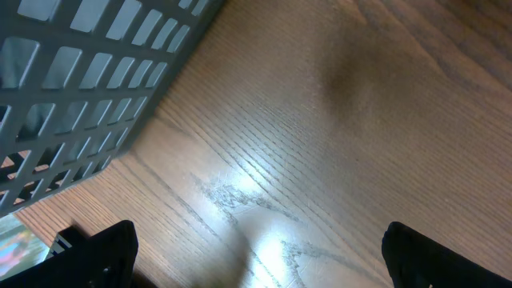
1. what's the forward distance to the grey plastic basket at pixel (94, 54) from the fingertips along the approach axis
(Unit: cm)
8.2 cm
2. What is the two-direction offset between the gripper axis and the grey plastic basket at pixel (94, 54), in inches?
Left: 3.6 in, up: 2.1 in
